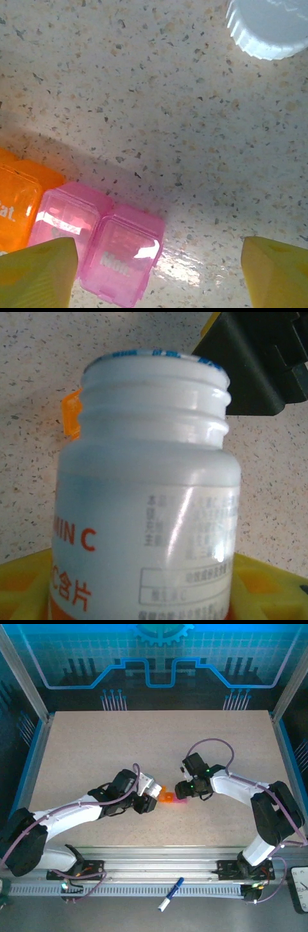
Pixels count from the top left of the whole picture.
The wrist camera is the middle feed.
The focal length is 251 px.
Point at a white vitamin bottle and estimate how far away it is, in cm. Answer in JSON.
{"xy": [143, 504], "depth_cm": 4.8}
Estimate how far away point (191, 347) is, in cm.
24.3
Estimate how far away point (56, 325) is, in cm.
20.4
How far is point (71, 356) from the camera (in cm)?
20.1
